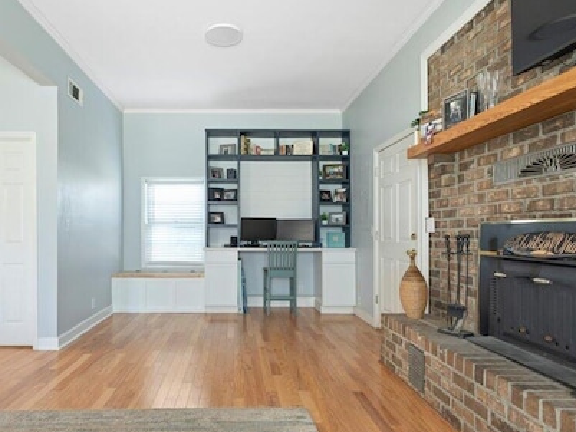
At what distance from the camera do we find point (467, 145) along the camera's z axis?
2977 millimetres

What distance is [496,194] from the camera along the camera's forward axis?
271cm

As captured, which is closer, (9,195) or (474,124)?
(474,124)

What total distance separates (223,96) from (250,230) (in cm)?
182

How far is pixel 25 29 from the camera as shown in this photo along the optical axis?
122 inches

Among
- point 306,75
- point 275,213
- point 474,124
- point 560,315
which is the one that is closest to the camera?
point 560,315

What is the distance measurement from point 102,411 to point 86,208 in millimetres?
2734

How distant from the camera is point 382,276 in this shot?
14.8ft

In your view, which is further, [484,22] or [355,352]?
[355,352]

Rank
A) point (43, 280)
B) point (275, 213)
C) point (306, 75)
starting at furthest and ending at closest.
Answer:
1. point (275, 213)
2. point (306, 75)
3. point (43, 280)

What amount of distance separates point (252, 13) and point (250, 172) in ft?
9.28

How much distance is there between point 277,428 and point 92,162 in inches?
149

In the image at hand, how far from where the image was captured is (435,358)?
2533mm

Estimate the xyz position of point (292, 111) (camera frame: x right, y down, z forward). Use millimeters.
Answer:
(28, -1513, 6148)

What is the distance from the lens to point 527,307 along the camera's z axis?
2.35 metres

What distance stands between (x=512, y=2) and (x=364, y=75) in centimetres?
256

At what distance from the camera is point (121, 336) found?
4.12m

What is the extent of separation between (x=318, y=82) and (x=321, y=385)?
3551mm

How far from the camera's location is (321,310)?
5.54m

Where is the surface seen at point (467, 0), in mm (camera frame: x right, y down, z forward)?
(1185, -1446, 3024)

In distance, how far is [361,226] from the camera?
5.42 meters

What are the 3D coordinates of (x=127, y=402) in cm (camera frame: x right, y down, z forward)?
(-101, 117, 247)

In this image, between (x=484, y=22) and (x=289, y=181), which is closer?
(x=484, y=22)
